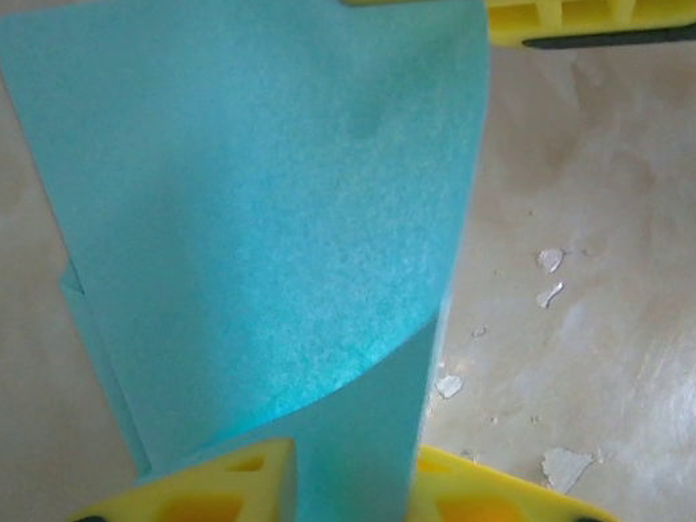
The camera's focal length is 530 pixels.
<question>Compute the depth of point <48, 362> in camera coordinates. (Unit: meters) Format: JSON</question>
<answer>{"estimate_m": 0.102}</answer>
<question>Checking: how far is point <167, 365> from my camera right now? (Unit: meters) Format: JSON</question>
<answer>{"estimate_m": 0.107}</answer>
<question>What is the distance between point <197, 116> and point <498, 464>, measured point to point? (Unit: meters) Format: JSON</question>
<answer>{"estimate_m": 0.113}</answer>
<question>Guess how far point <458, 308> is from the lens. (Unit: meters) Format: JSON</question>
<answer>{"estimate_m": 0.136}</answer>
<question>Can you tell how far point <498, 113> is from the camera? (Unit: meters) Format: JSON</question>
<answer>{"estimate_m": 0.148}</answer>
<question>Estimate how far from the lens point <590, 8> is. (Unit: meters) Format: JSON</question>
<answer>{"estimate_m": 0.083}</answer>
